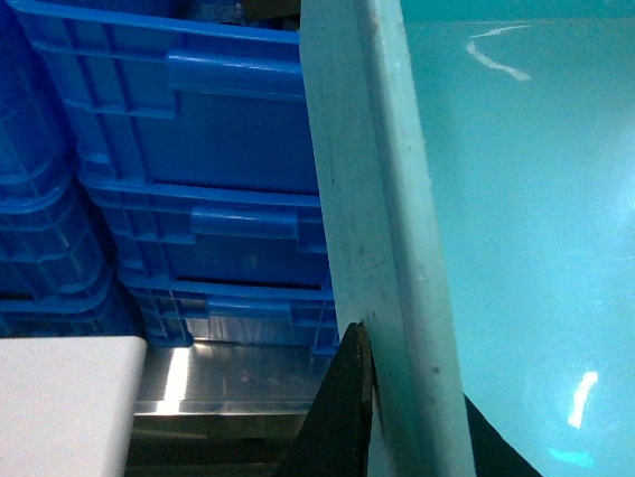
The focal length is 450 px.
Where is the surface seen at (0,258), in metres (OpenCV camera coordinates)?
(-0.306, 0.019, 0.452)

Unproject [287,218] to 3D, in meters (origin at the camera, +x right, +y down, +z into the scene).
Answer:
(-0.028, -0.018, 0.419)

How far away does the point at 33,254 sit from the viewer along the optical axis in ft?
1.455

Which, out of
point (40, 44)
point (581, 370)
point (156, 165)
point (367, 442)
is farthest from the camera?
point (156, 165)

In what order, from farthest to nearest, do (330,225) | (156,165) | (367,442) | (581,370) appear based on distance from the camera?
(156,165) > (581,370) > (330,225) > (367,442)

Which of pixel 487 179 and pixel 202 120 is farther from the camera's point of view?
pixel 202 120

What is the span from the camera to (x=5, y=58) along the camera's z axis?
0.325 metres

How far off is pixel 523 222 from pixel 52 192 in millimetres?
377

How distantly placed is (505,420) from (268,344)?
51.2cm

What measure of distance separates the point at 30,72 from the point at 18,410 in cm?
24.4

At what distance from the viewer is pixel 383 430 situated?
3.12 inches

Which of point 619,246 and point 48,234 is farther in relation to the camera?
point 48,234

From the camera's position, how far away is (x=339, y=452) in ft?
0.211

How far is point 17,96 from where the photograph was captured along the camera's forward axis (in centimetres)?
34.3

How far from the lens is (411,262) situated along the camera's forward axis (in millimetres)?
58

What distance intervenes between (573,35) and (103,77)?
0.999ft

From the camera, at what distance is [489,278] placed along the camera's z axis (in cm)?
15.7

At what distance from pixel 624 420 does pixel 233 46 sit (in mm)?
294

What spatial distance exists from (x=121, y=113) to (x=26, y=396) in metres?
0.219

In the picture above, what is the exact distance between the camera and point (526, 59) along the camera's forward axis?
0.176m

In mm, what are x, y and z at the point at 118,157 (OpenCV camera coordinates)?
(-167, -68, 390)

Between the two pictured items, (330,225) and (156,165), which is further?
(156,165)

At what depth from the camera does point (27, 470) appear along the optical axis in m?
0.302
